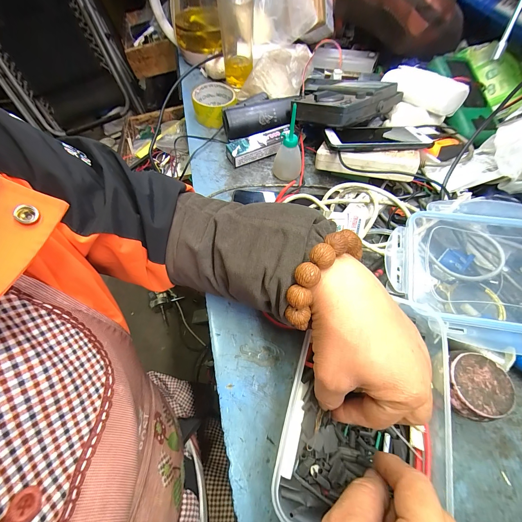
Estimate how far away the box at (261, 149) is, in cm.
44.8
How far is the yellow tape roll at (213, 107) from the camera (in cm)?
50.0
